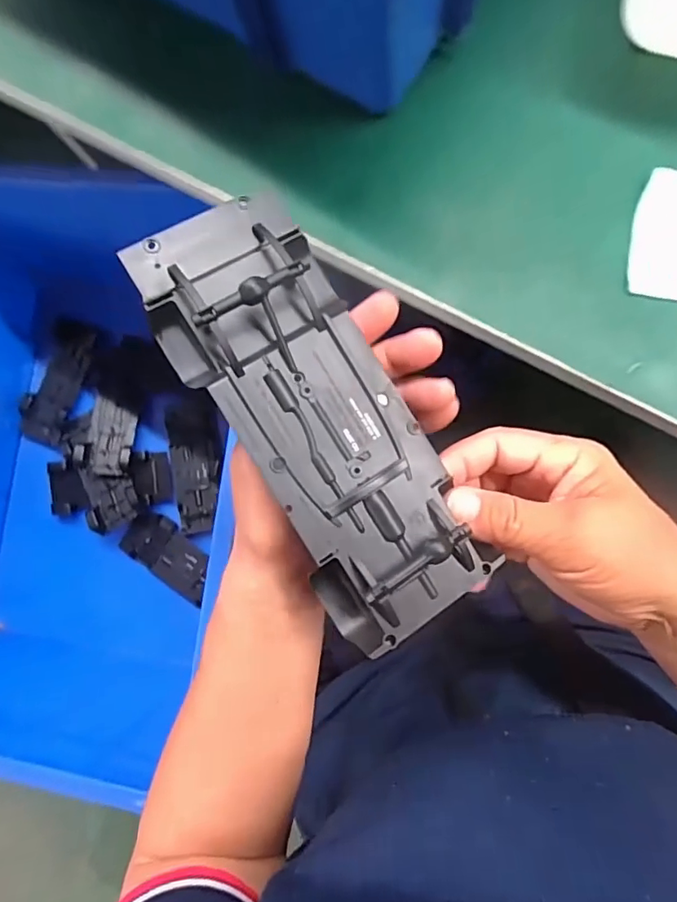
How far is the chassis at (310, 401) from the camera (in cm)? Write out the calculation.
Edges: (189, 218), (436, 618)
Real size ≈ 19.8 cm
Size in pixels = √((436 - 189)² + (618 - 218)²) = 470 px
Focal length ≈ 520 px
Distance = focal length × real size / size in pixels = 520 × 19.8 / 470 = 21.9 cm
